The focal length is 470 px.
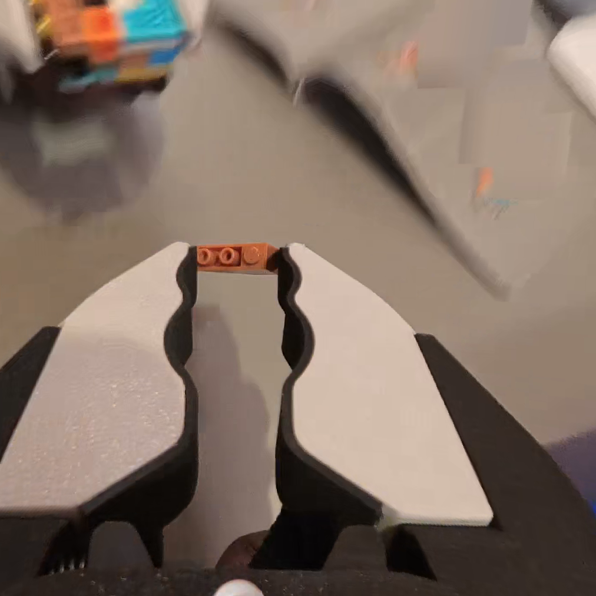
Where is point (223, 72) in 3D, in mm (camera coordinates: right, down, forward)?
(-48, -139, 281)

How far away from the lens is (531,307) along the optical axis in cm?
27.6

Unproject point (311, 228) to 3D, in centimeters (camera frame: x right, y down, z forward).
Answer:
(0.5, -3.8, 25.6)

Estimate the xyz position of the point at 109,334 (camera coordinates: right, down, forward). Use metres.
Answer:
(-0.038, 0.007, 0.089)

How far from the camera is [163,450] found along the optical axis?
2.74 inches

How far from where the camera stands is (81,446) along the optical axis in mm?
68

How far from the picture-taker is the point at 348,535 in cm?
6.3

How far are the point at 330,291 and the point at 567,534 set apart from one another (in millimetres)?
59

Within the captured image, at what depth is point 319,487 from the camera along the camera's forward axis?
0.071 metres

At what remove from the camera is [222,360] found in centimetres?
21.5

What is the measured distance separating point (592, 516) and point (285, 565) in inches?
5.78

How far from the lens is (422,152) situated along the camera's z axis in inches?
10.58

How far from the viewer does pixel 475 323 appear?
0.859 ft

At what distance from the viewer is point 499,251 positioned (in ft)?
0.917
